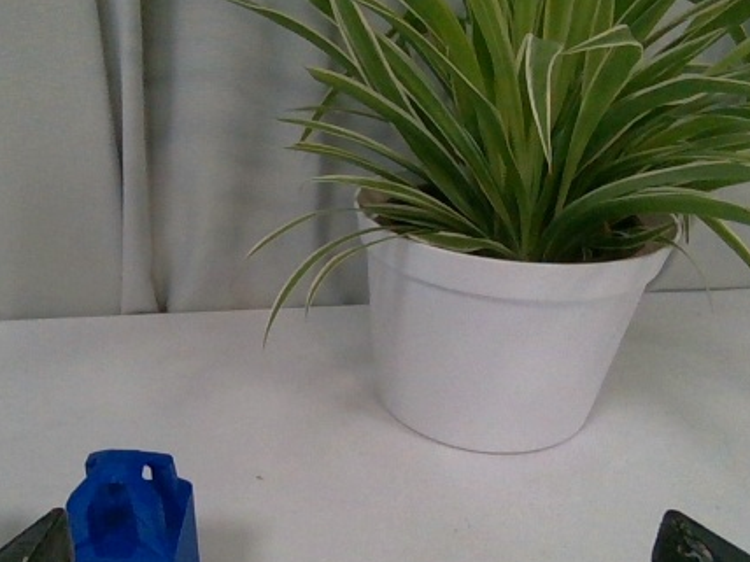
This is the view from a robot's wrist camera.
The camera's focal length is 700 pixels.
[request] How far forward of the tool tip is the white pot seen at 495,351, along the tool axis? Report lengths in cm.
[reply] 24.9
[request] How far forward of the tool tip is the green plant seen at 673,88, along the tool axis? Report lengths in cm.
[reply] 23.7
[request] In the wrist image, what vertical offset does the green plant seen at 673,88 have from the end effector's pointing axis? Report lengths in cm. Count down as positive.
[reply] -2.6
